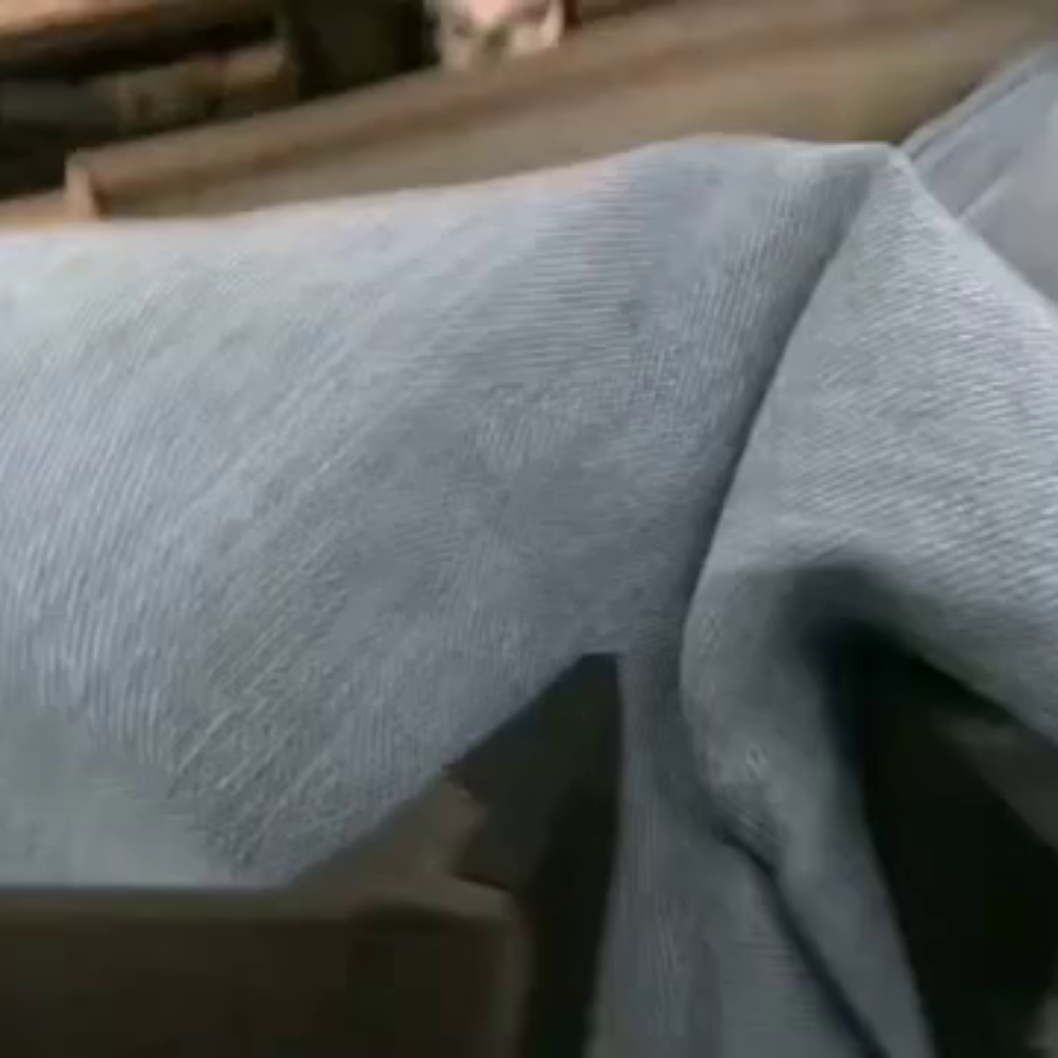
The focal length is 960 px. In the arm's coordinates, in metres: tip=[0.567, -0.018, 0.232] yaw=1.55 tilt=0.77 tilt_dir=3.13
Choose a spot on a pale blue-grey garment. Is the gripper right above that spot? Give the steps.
Pale blue-grey garment: pixel (180, 501)
Going straight down, the gripper lands at: (734, 693)
Gap right in the picture: about -0.066 m
Gap up in the picture: about 0.022 m
Picture right, in the arm's axes = (cos(yaw), sin(yaw)) = (cos(1.55), sin(1.55)) = (0.021, 1.000)
Picture up, in the arm's axes = (-sin(yaw), cos(yaw)) = (-1.000, 0.021)
Move = gap right * picture right + gap up * picture up = -0.066 * (0.021, 1.000) + 0.022 * (-1.000, 0.021) = (-0.023, -0.066) m
New position = tip + move = (0.567, -0.018) + (-0.023, -0.066) = (0.544, -0.084) m
Length of the move = sqrt((-0.023)^2 + (-0.066)^2) = 0.070 m
Lined up (within 0.02 m)? 0.070 >= 0.02, so no
